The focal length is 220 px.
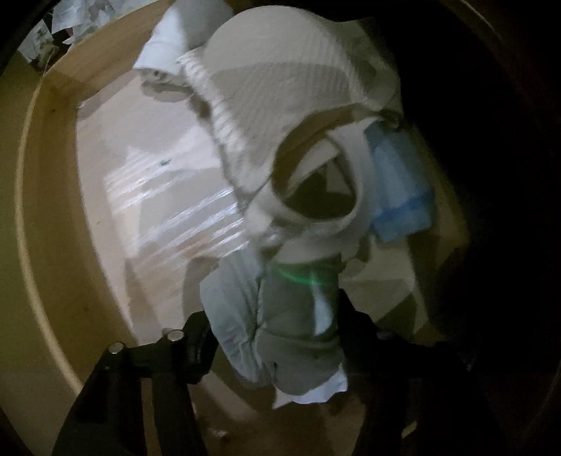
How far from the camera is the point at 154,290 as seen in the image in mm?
114

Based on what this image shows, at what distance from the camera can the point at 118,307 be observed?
0.11m

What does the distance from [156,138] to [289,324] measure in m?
0.14

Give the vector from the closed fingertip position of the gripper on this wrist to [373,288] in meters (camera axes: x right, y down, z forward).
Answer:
(0.063, -0.002, 0.005)

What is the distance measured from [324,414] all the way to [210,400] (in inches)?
3.38

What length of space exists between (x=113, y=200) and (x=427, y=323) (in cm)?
25.8

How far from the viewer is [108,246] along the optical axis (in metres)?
0.11

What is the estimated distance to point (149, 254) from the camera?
115 millimetres

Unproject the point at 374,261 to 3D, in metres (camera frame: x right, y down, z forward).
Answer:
(0.064, 0.016, 0.136)

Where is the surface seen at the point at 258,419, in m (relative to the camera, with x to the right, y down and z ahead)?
(-0.015, 0.134, 0.117)

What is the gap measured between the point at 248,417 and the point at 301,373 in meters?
0.08

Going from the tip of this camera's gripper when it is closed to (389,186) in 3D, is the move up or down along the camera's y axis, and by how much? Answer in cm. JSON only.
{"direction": "up", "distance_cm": 6.4}

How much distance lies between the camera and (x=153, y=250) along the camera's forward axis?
0.381ft

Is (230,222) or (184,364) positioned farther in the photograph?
(230,222)

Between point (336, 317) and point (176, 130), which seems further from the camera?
point (176, 130)

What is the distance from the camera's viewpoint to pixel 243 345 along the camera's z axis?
0.09 meters

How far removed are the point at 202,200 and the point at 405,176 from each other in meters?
0.12

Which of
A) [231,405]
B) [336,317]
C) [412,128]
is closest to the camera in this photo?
[336,317]

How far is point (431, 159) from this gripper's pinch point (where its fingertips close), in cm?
17.4

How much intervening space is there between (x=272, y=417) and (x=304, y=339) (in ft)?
0.31

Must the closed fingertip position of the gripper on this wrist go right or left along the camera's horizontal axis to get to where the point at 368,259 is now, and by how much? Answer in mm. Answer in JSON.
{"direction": "right", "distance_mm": 58}

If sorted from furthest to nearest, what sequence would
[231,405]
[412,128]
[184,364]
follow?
[412,128]
[231,405]
[184,364]

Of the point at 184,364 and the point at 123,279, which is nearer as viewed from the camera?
the point at 184,364

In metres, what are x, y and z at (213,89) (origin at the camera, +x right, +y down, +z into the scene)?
(-0.029, -0.066, 0.076)

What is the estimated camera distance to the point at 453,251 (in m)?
0.15

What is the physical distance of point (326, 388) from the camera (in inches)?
3.56

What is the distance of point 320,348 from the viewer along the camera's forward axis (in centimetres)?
8.8
